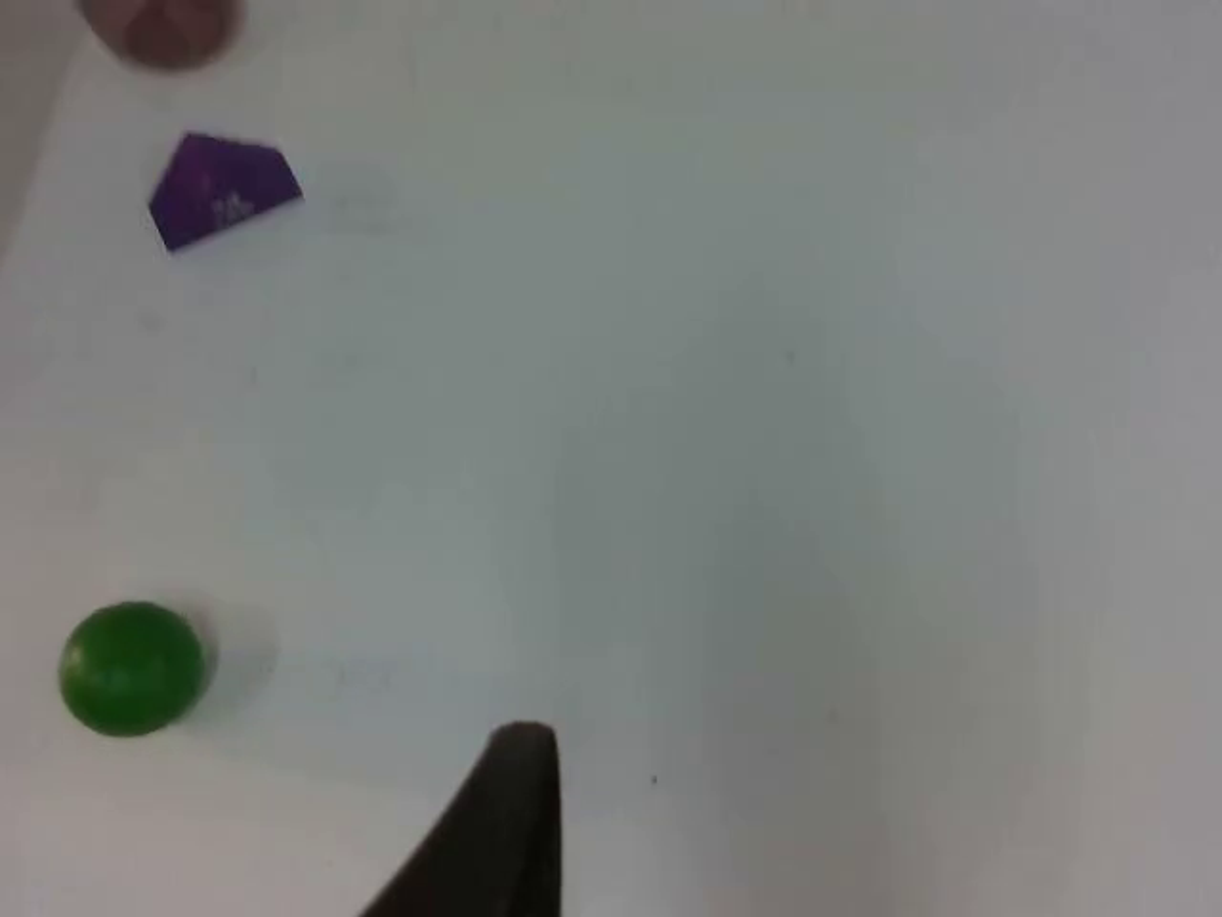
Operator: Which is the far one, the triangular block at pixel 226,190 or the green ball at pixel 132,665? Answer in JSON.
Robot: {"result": "triangular block"}
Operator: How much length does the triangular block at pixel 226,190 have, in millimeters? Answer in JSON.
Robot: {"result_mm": 57}
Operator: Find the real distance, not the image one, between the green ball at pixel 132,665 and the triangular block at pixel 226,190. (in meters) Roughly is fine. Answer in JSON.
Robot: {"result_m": 0.20}
